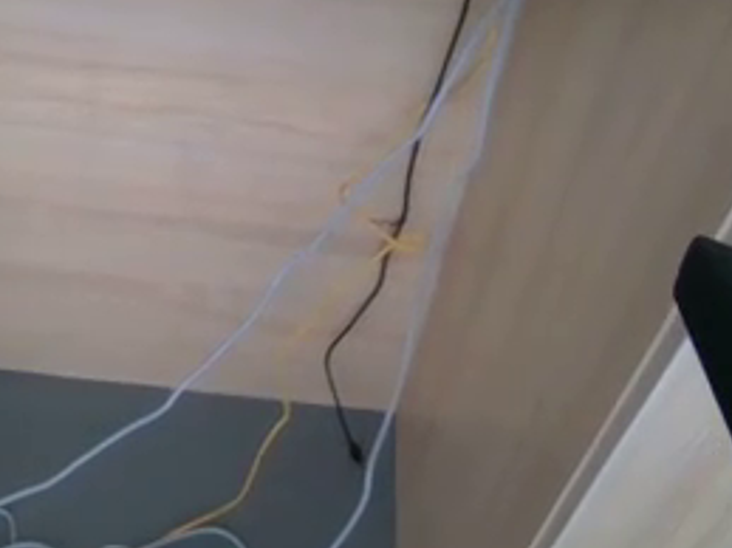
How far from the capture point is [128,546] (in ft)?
3.611

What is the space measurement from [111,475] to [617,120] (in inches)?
31.47

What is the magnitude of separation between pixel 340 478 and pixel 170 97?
1.750ft

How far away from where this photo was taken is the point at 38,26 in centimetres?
89.5

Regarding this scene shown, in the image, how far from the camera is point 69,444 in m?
1.173

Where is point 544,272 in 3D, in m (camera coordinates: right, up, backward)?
(0.131, -0.001, -0.727)

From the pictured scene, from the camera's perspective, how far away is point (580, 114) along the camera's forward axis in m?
0.683

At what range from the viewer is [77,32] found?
89.8cm

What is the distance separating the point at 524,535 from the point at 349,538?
1.611ft

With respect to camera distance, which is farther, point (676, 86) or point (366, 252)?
point (366, 252)

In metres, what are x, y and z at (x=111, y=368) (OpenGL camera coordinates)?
(-0.341, -0.129, -1.236)

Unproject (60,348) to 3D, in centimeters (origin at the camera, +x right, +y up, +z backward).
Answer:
(-40.2, -10.1, -120.9)

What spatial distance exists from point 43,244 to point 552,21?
2.072ft

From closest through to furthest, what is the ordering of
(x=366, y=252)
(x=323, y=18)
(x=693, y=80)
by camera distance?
1. (x=693, y=80)
2. (x=323, y=18)
3. (x=366, y=252)

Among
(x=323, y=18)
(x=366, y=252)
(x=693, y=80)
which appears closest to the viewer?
(x=693, y=80)

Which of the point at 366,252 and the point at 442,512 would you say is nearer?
the point at 442,512

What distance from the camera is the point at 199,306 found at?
1157mm

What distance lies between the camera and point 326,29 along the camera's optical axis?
0.903 metres

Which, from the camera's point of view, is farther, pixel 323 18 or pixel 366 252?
pixel 366 252

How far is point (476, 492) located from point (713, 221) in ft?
1.373

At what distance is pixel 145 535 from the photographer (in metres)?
1.112

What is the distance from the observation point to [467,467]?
0.876 meters

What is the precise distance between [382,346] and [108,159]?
16.31 inches
